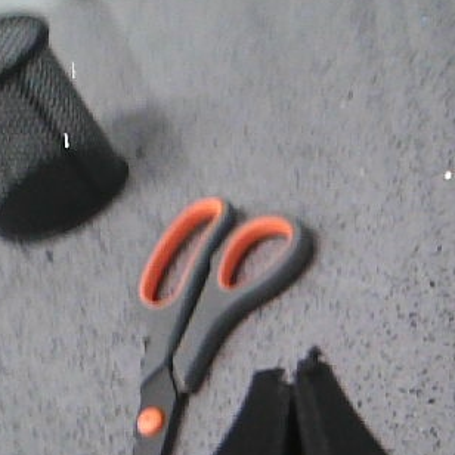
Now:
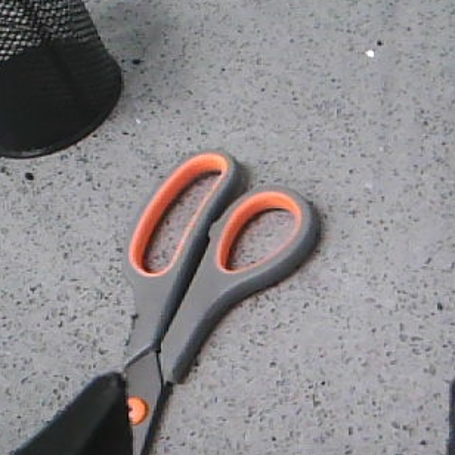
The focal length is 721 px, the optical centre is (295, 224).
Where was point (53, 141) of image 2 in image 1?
[69, 222]
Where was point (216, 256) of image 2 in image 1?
[217, 278]
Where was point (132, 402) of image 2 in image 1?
[148, 412]
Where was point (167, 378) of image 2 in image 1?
[181, 389]
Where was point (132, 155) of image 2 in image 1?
[139, 221]
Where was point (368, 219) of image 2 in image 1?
[356, 227]
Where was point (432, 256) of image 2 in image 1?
[419, 245]
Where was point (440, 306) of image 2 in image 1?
[432, 283]
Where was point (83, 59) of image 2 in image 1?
[89, 144]
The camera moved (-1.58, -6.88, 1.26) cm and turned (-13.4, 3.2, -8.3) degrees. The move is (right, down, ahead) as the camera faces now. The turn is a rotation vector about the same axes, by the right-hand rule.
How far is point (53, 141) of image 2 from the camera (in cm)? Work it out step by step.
Match in image 1: (69, 222)
Lens distortion: small
Without the rotation = (69, 222) rotated by (13.4, -3.2, 8.3) degrees = (31, 11)
Shift in y = 11 - 141 = -130 px
Pixels from centre = 11 - 224 = -213 px
Depth = (focal length * move down - pixels from centre * move ahead) / shift = (721 * (-6.88) - (-213) * 1.26) / (-130) = (-4960.48 - (-268.38)) / (-130) = -4692.1 / (-130) = 36.1 cm
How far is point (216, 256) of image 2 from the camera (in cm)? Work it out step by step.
Match in image 1: (217, 278)
Lens distortion: small
Without the rotation = (217, 278) rotated by (13.4, -3.2, 8.3) degrees = (180, 93)
Shift in y = 93 - 256 = -163 px
Pixels from centre = 93 - 224 = -131 px
Depth = (focal length * move down - pixels from centre * move ahead) / shift = (721 * (-6.88) - (-131) * 1.26) / (-163) = (-4960.48 - (-165.06)) / (-163) = -4795.42 / (-163) = 29.4 cm
